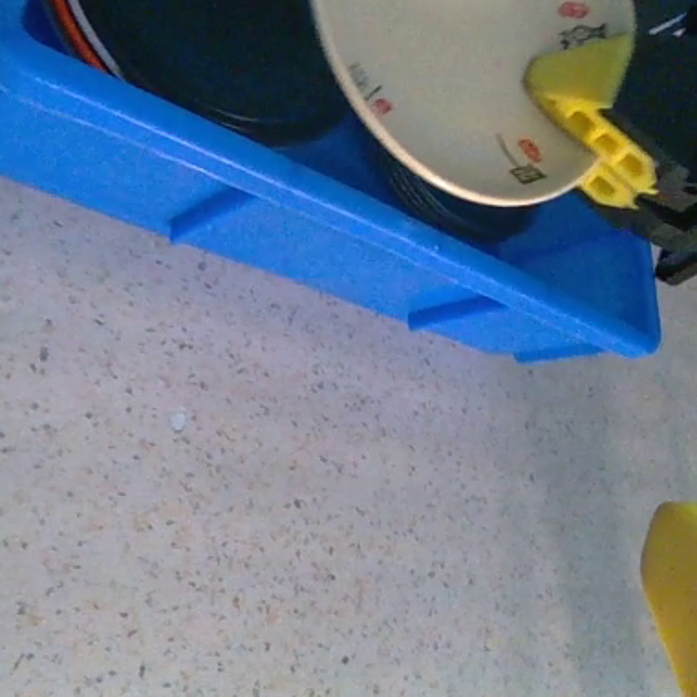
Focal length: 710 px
how far to the bright blue plastic bin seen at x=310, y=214 from the fingertips
(in centimetres) Number only.
16.7
